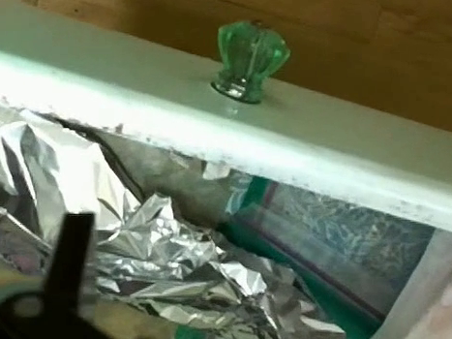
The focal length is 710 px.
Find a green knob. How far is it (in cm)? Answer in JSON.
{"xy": [255, 52], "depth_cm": 30.4}
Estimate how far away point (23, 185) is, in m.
0.35
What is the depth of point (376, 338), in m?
0.39
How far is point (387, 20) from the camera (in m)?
0.99
